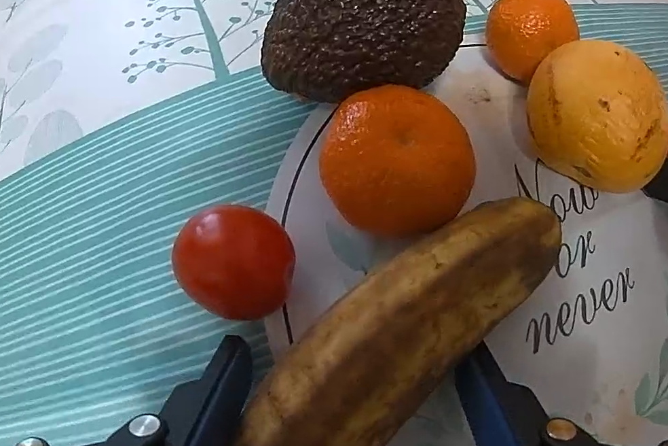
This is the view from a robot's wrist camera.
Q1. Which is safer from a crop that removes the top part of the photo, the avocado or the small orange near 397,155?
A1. the small orange

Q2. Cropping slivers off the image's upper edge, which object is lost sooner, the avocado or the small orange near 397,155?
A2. the avocado

